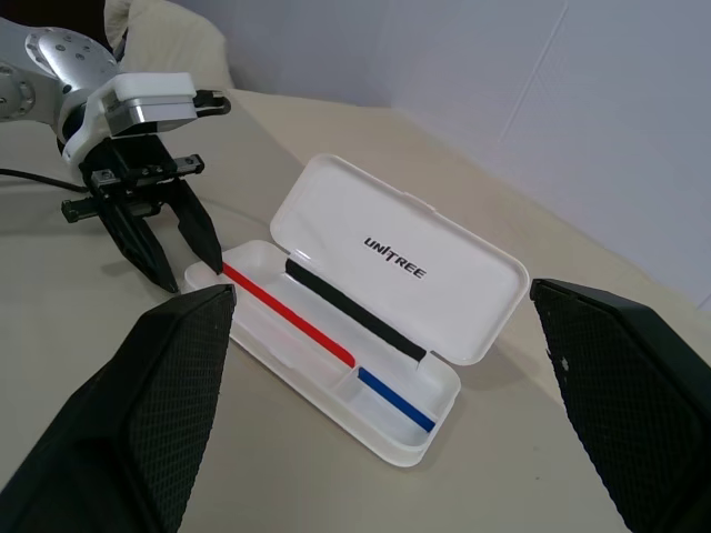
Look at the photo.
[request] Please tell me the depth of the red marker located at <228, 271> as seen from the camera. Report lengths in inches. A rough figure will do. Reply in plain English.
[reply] 13 inches or so.
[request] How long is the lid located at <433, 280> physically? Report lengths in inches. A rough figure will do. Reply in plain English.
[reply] 8 inches, roughly.
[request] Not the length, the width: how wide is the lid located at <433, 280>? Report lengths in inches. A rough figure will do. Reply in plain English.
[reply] It's about 4 inches across.
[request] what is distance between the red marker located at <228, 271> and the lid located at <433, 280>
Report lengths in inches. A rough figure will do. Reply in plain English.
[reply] approx 6 inches
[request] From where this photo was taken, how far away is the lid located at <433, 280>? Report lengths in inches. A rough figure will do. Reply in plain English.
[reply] About 13 inches from the camera.
